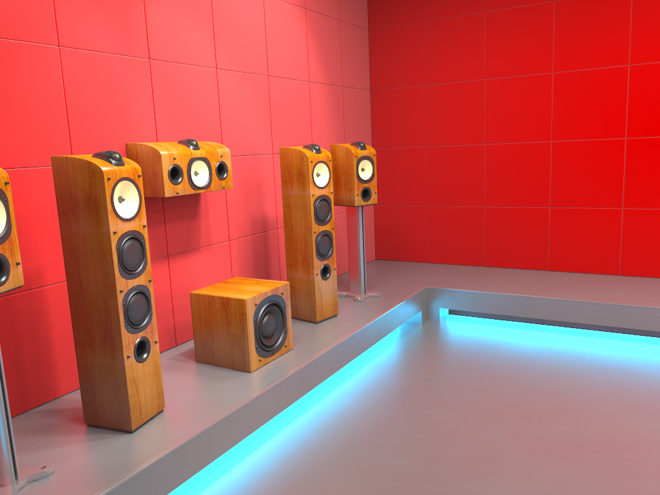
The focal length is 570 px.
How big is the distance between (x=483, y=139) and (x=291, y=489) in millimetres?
3272

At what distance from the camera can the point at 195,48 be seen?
10.2ft

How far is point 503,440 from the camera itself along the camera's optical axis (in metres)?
2.47

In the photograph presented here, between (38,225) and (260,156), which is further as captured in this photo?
(260,156)

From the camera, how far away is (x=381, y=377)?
10.5 feet

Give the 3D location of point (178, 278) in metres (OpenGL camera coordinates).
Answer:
(-0.82, -0.17, -3.10)

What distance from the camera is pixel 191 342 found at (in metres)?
3.16

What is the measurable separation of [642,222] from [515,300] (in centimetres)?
115

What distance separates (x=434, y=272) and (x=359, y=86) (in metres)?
1.67

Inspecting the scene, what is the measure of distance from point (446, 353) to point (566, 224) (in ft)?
5.26

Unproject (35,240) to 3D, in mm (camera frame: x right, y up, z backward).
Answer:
(-1224, 28, -2377)

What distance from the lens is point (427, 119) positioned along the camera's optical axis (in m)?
4.76

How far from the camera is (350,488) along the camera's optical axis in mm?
2168

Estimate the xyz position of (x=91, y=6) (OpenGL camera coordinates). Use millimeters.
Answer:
(-1063, 1078, -2552)

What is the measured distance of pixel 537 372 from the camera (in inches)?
125

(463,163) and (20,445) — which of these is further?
(463,163)

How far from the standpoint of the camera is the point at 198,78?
3153mm

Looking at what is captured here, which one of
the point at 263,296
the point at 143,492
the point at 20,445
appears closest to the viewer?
the point at 143,492

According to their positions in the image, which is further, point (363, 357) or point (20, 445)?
point (363, 357)

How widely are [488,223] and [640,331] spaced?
1414 mm

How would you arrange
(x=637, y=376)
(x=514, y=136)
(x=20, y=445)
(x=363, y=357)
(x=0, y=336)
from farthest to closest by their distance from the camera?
(x=514, y=136), (x=363, y=357), (x=637, y=376), (x=0, y=336), (x=20, y=445)

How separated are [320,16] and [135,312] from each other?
2.92 m

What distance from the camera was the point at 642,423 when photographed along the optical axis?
256cm
